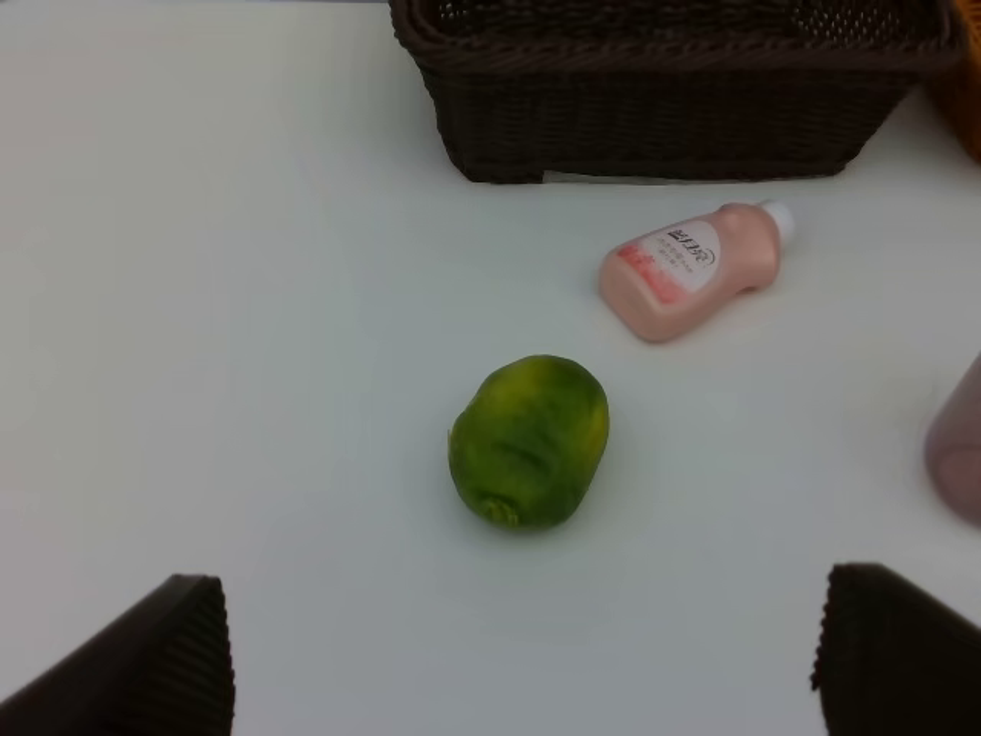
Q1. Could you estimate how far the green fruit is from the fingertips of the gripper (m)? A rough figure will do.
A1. 0.23 metres

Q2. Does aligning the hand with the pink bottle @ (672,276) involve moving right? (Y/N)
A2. Y

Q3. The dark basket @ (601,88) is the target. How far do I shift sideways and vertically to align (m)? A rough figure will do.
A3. Right by 0.05 metres and up by 0.03 metres

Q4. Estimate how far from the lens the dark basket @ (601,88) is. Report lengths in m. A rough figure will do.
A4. 0.45 metres

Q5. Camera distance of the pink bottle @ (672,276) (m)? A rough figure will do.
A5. 0.43 metres

